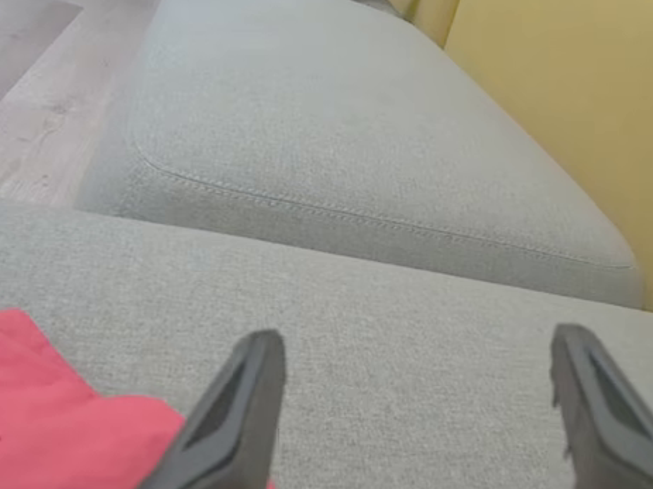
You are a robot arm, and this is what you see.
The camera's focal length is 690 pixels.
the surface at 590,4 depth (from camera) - 101.5 cm
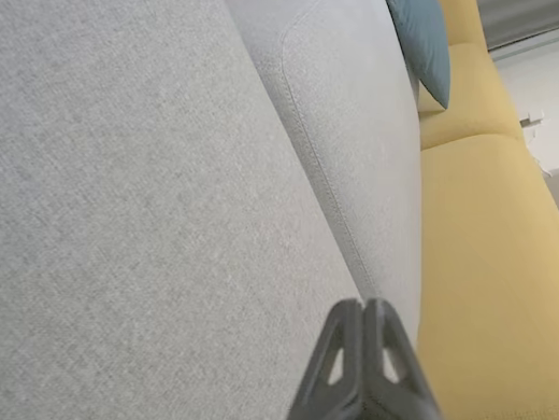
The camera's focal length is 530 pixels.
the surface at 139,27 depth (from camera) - 27.5 cm
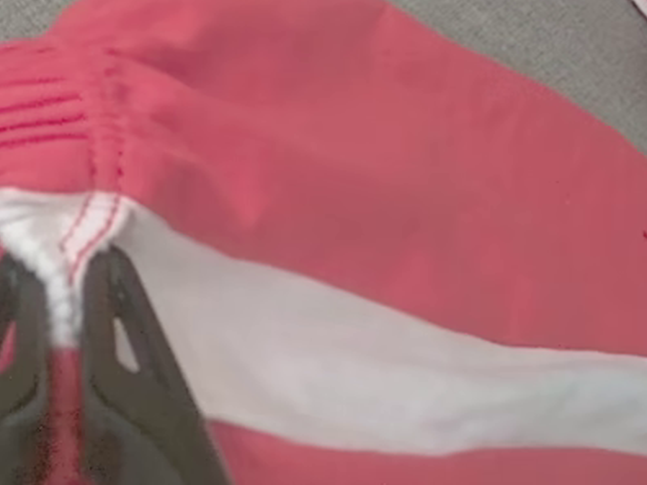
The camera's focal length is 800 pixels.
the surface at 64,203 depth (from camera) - 9.4 cm
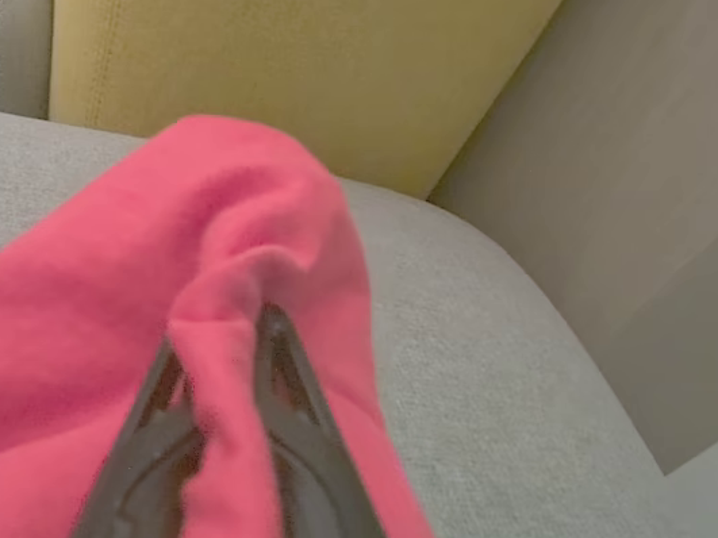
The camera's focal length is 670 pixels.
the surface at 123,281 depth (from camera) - 9.8 cm
